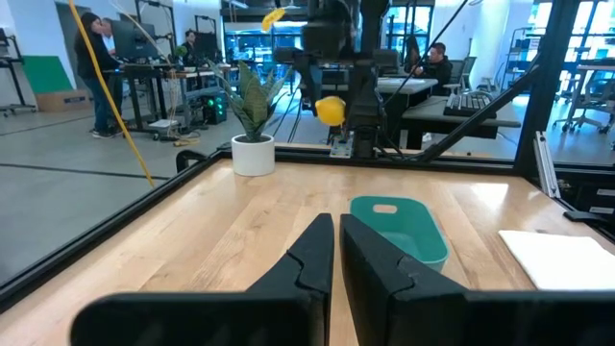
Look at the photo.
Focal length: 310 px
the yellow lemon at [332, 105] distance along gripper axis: 36.8 centimetres
